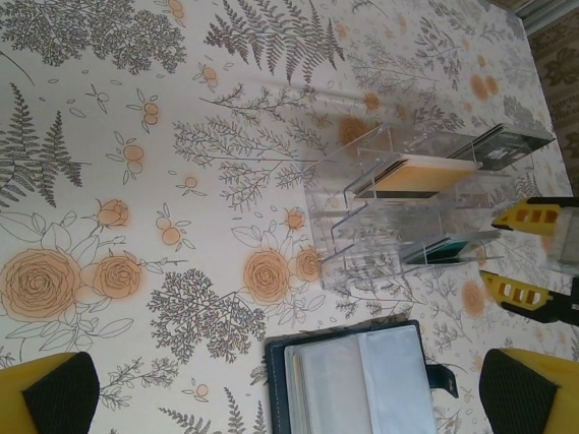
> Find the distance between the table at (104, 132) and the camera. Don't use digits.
twenty-six centimetres
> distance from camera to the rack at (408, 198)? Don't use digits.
thirty-three centimetres
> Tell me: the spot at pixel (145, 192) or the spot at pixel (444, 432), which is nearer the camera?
the spot at pixel (145, 192)
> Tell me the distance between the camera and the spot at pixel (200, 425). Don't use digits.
twenty-four centimetres
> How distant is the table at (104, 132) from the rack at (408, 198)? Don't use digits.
twenty-four centimetres
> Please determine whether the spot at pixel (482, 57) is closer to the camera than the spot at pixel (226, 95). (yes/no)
no
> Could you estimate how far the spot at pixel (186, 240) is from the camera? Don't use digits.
twenty-seven centimetres
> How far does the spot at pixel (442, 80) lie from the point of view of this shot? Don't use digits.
fifty-one centimetres
